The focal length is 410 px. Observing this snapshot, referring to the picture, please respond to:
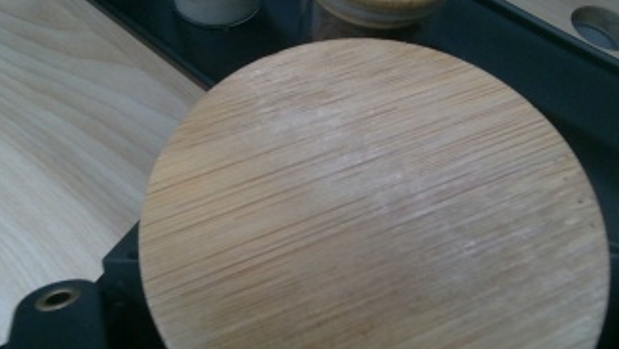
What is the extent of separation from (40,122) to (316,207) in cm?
23.1

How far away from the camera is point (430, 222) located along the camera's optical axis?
0.198ft

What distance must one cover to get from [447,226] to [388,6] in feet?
0.390

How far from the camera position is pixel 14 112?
233mm

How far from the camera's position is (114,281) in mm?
76

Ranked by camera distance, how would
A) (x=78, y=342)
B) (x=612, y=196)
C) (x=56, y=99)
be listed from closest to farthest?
1. (x=78, y=342)
2. (x=612, y=196)
3. (x=56, y=99)

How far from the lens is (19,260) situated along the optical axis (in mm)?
193

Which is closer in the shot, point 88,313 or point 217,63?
point 88,313

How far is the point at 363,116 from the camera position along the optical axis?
6.7cm

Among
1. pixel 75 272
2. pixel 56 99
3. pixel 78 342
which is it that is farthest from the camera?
pixel 56 99

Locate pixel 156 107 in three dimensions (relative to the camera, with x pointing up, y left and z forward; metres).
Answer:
(0.040, 0.090, 0.243)

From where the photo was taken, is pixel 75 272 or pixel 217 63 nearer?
pixel 75 272

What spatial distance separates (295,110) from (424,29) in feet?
0.436

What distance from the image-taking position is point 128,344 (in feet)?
0.250

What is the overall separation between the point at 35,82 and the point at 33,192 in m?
0.076

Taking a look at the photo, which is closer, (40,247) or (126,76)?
(40,247)

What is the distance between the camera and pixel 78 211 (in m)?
0.208

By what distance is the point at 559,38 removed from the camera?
27.8cm

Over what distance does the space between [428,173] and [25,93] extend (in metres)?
0.260

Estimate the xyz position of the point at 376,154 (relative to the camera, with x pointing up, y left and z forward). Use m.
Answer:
(0.003, -0.011, 0.064)

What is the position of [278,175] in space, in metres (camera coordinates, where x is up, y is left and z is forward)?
(0.000, 0.005, 0.063)

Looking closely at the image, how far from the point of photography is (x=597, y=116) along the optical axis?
0.249 meters
